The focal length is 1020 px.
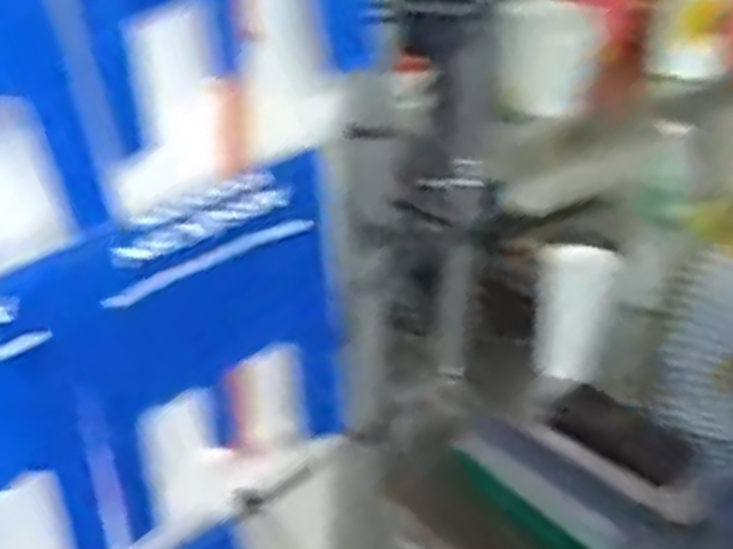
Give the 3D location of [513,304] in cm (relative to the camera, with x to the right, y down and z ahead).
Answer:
(18.7, 3.8, 134.5)

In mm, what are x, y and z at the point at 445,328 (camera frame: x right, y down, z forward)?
(99, 69, 1325)

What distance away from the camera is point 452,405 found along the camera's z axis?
54.45 inches

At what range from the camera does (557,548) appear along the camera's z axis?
1.501 metres

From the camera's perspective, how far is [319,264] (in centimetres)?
120.4

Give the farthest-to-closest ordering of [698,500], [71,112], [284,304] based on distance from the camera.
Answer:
[284,304] > [698,500] > [71,112]

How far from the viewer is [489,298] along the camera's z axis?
4.356 ft

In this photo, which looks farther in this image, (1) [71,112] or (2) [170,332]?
(2) [170,332]

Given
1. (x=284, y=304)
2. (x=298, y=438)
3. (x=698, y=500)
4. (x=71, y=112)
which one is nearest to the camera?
(x=71, y=112)

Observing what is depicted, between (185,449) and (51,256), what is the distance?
388mm

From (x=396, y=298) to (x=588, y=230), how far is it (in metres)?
0.456

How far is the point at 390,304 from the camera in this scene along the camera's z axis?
1337 millimetres

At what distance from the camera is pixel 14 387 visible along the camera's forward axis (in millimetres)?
1007

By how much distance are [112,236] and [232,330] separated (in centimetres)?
25.3

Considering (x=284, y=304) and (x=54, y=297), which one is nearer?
(x=54, y=297)

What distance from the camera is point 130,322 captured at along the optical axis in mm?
1075

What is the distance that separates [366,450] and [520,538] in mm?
257

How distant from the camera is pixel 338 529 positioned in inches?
59.40

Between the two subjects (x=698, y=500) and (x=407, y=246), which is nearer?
(x=698, y=500)

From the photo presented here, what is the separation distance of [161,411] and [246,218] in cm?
26.2

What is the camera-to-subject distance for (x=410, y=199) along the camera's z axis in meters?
1.259

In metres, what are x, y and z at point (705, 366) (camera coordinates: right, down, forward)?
(0.417, 0.114, 1.323)

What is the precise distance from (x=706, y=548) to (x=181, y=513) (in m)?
0.606
